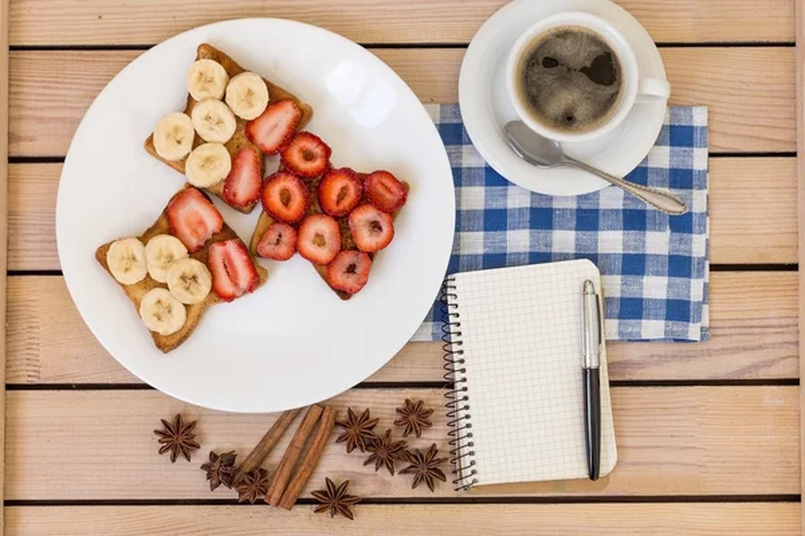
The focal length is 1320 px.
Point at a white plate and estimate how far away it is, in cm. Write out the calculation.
Position in the image: (293, 298)
Edge pixels: (57, 223), (454, 223)
Apparent span = 454 − 57 = 397 px
Real span ≈ 26.8 cm
Distance from the camera = focal length × real span / apparent span = 1320 × 26.8 / 397 = 89.1 cm
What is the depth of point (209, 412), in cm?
92.3
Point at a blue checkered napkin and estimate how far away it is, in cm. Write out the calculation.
Position in the image: (596, 231)
Edge pixels: (456, 204), (706, 252)
Apparent span = √((706 − 456)² + (252 − 204)²) = 255 px
Real span ≈ 17.7 cm
Distance from the camera = focal length × real span / apparent span = 1320 × 17.7 / 255 = 91.6 cm
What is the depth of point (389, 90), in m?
0.890
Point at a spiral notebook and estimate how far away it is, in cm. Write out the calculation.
Position in the image: (522, 375)
Edge pixels: (517, 268), (525, 480)
Apparent span = √((525 − 517)² + (480 − 268)²) = 212 px
Real span ≈ 14.7 cm
Distance from the camera = focal length × real span / apparent span = 1320 × 14.7 / 212 = 91.5 cm
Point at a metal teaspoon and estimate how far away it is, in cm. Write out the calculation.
Position in the image: (557, 157)
Edge pixels: (506, 133), (686, 211)
Apparent span = √((686 − 506)² + (211 − 133)²) = 196 px
Real span ≈ 13.2 cm
Distance from the camera = focal length × real span / apparent span = 1320 × 13.2 / 196 = 88.9 cm
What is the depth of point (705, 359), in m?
0.932
